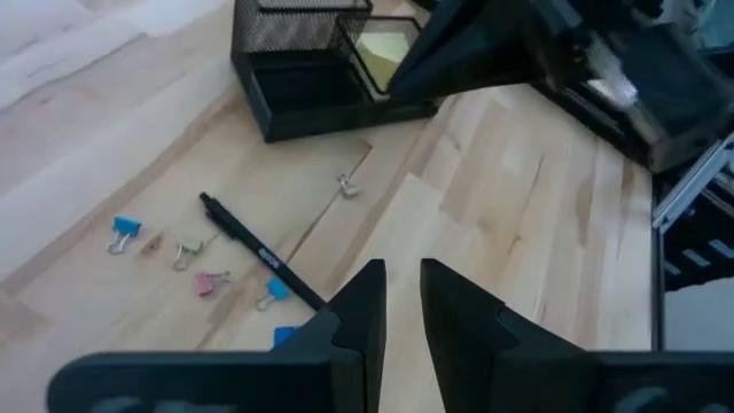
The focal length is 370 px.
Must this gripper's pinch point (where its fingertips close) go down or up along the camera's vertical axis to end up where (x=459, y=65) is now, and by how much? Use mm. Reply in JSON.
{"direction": "up", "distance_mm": 84}

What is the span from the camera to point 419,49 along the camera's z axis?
6.97 inches

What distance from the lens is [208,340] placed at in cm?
24.6

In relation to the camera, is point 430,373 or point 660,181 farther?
point 660,181

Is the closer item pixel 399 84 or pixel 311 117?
pixel 399 84

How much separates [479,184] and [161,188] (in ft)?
1.013

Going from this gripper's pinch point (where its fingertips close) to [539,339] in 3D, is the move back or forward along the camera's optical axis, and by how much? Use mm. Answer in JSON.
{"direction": "back", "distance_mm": 48}

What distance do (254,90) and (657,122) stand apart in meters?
0.300

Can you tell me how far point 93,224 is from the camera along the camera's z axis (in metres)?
0.253

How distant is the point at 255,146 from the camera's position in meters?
0.328

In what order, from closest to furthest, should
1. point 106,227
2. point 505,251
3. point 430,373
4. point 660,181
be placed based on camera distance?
1. point 106,227
2. point 430,373
3. point 505,251
4. point 660,181

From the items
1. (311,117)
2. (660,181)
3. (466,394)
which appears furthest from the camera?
(660,181)

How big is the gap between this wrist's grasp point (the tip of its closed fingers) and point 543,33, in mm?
104

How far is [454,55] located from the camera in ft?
0.543

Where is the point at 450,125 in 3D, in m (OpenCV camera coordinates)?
(0.094, -0.099, 0.436)

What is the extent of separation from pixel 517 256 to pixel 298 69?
0.291 m

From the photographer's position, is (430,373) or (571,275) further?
(571,275)

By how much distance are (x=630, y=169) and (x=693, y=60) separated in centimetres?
51.8

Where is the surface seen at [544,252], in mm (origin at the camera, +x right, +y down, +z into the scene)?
(187, 46, 398)

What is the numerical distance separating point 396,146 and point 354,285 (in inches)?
12.45

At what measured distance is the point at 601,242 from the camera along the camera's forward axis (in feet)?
1.447

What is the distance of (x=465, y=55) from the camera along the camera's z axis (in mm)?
162

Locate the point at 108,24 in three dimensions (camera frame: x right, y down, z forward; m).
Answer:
(-0.235, -0.166, 0.330)

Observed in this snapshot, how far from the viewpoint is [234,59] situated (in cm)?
34.8

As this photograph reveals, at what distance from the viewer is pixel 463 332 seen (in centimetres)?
7.0

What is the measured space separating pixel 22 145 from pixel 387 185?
28.2 centimetres

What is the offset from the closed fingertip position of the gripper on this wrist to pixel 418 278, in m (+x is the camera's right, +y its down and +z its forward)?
(0.032, 0.041, 0.217)
